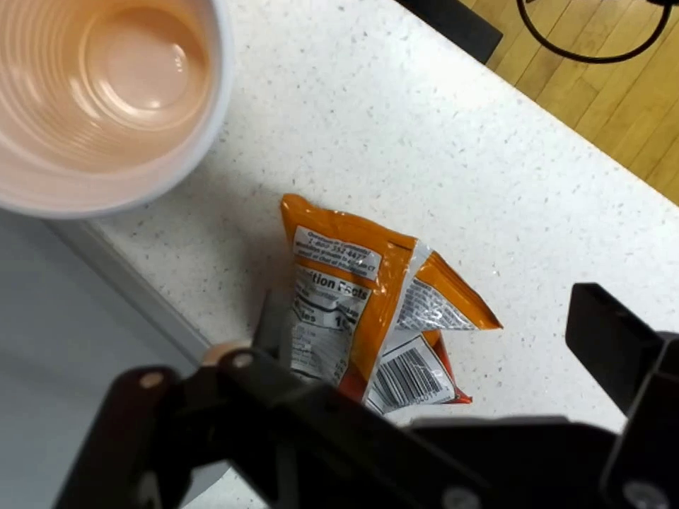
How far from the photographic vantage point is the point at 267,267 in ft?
0.91

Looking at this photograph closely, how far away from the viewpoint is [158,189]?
14.5 cm

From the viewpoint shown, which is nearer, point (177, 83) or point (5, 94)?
point (5, 94)

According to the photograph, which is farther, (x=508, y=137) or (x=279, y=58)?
(x=508, y=137)

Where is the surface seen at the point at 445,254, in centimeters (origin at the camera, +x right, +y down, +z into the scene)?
(6.0, 0.0, 29.0)

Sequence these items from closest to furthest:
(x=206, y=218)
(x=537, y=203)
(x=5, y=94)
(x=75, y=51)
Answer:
(x=5, y=94)
(x=75, y=51)
(x=206, y=218)
(x=537, y=203)

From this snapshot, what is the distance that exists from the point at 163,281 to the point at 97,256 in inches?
1.42

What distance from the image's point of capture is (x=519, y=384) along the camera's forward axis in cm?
32.2

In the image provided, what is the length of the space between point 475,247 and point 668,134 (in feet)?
3.93

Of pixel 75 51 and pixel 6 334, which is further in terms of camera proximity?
pixel 6 334

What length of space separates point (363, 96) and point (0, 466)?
0.28m

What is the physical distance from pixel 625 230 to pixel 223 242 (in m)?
0.23

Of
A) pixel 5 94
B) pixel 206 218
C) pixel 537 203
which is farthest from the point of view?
pixel 537 203

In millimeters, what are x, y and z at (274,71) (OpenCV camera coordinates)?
(-32, -89, 251)

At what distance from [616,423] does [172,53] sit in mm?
346

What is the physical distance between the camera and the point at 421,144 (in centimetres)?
27.1

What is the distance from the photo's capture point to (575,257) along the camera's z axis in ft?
0.99

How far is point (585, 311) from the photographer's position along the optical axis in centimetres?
15.2

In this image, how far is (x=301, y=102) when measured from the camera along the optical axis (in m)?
0.26

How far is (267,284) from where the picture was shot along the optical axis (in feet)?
0.92

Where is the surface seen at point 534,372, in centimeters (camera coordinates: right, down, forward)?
(12.0, 7.3, 32.1)

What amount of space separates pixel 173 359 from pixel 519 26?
110.4 centimetres

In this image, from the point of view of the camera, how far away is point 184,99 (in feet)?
0.81
